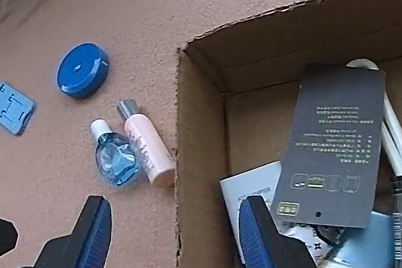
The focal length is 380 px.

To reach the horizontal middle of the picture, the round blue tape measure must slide right.
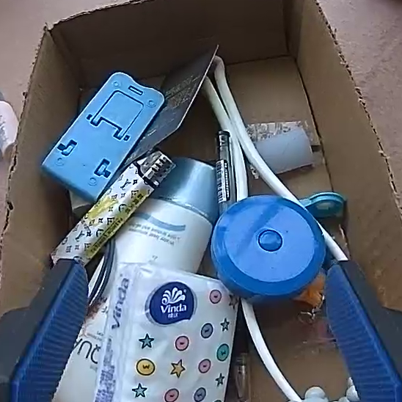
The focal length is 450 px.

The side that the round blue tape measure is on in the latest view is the right.
